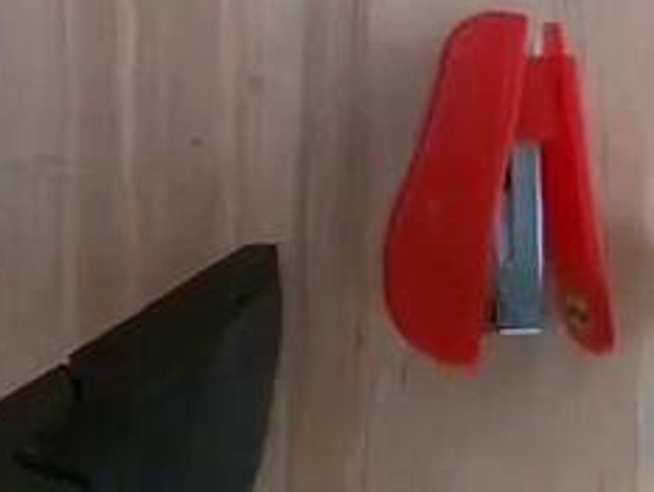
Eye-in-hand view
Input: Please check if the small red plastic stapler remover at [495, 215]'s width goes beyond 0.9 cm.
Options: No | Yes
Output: Yes
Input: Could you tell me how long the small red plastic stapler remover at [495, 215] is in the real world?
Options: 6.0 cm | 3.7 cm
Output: 3.7 cm
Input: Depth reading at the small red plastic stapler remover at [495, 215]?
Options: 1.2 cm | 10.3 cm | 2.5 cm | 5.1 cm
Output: 10.3 cm
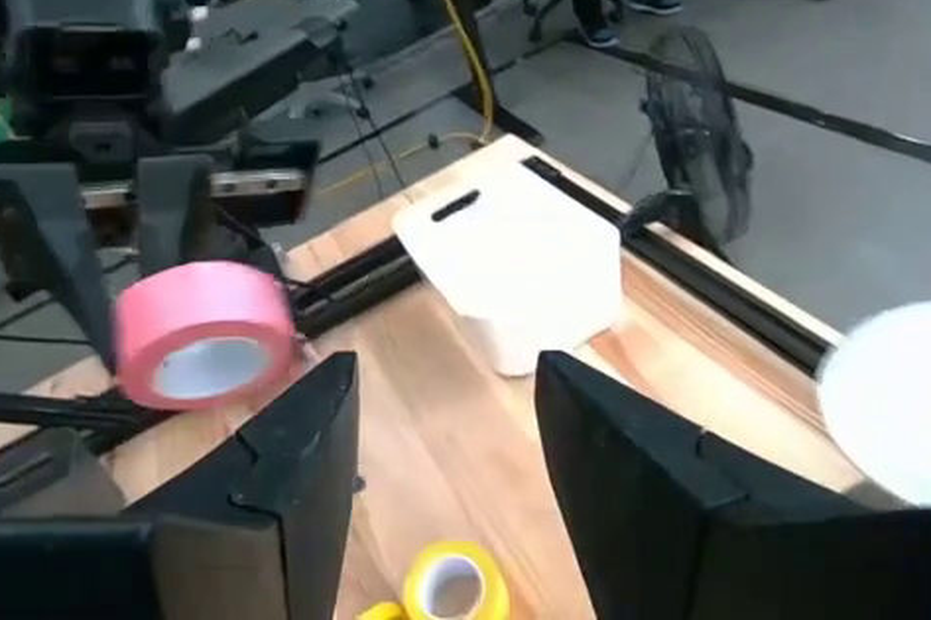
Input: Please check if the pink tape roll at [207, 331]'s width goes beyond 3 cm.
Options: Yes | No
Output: Yes
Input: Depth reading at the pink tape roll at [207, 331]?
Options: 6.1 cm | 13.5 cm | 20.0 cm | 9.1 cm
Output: 20.0 cm
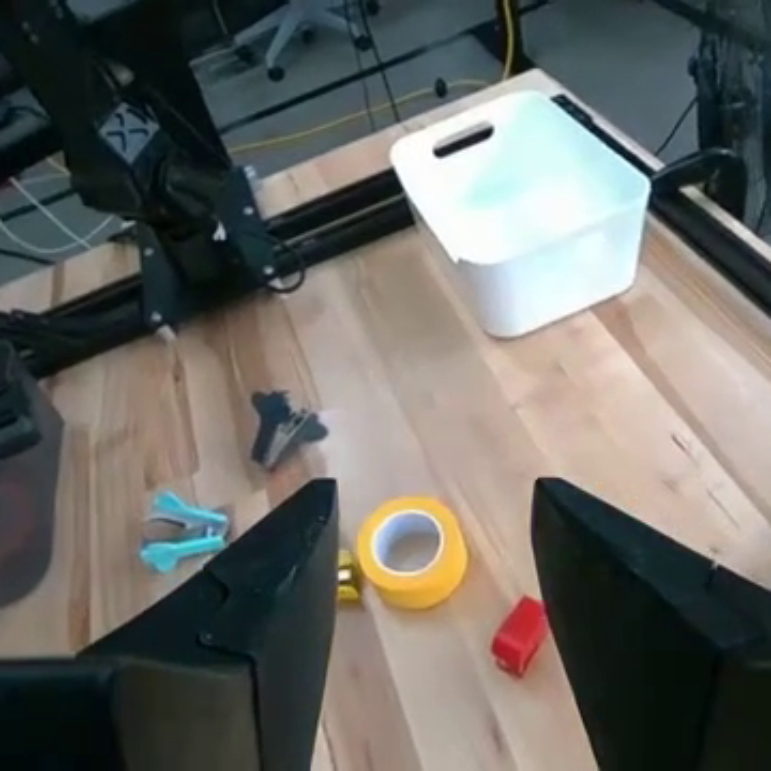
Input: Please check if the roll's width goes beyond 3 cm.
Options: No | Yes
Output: Yes
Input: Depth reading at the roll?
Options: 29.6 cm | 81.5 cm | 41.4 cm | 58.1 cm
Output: 41.4 cm
